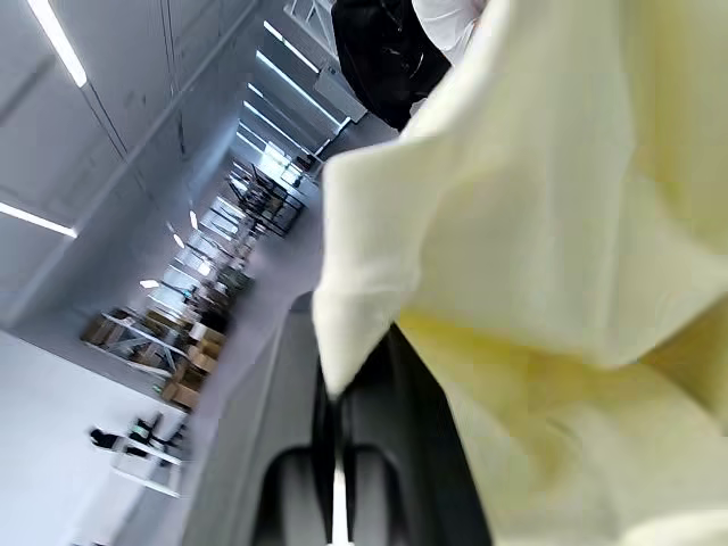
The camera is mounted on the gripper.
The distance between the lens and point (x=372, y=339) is 2.5 inches.
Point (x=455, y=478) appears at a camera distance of 2.1 inches.
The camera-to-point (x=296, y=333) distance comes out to 2.5 inches.
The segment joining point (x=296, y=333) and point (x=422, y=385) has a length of 1.0 inches.
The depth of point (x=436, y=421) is 2.3 inches.
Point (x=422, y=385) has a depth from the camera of 2.4 inches.
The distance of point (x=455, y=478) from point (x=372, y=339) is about 1.0 inches.
